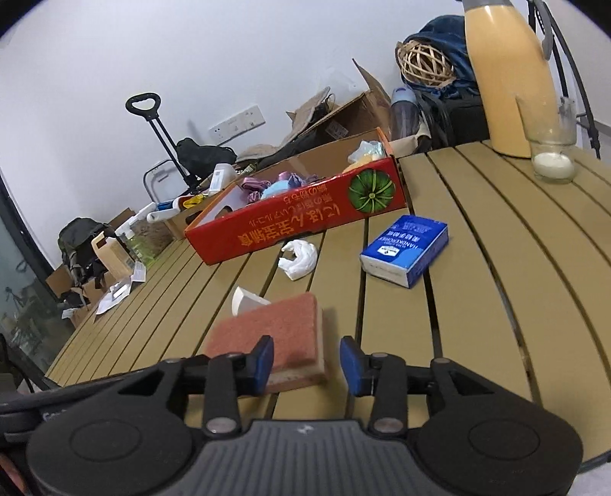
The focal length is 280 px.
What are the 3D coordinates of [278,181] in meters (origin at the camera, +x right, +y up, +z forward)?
(-0.052, 0.176, 0.505)

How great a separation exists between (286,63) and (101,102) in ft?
3.454

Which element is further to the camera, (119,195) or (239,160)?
(119,195)

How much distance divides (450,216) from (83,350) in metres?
0.677

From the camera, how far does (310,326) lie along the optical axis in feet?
0.606

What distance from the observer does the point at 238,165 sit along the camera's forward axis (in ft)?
2.789

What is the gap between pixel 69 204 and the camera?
1464 mm

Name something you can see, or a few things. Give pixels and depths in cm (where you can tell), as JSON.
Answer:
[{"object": "glass", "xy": [552, 153]}, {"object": "red cardboard box", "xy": [306, 225], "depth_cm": 37.7}, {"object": "blue handkerchief pack", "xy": [405, 250], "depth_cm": 22.9}, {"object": "crumpled white wad", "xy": [300, 258], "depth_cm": 31.7}, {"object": "pink-and-cream sponge", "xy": [275, 324], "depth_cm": 19.9}]

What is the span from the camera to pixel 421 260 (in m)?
0.224

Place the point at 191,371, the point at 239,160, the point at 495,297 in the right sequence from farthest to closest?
the point at 239,160
the point at 495,297
the point at 191,371

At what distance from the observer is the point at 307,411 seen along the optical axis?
0.582 feet

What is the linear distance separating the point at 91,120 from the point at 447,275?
1.818m

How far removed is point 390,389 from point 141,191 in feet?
5.416

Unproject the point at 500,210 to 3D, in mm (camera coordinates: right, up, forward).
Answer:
(210, 71, 251)

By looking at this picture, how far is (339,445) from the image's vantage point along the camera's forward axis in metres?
0.050

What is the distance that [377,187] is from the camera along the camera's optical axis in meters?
0.324

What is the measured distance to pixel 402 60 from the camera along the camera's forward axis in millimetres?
693

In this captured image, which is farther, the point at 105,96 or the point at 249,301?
the point at 105,96
